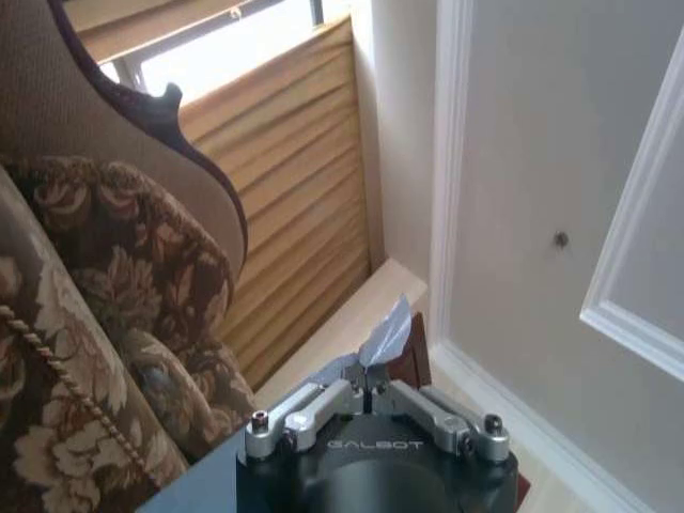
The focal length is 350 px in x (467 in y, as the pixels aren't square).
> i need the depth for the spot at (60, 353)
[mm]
I'd say 533mm.
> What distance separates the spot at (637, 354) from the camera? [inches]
It's about 80.1in away.
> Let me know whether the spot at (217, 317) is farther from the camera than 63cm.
Yes.
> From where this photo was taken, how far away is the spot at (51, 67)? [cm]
About 107.3cm from the camera.
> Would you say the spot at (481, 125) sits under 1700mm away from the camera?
No.
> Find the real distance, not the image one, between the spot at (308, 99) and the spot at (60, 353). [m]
About 2.251m apart.
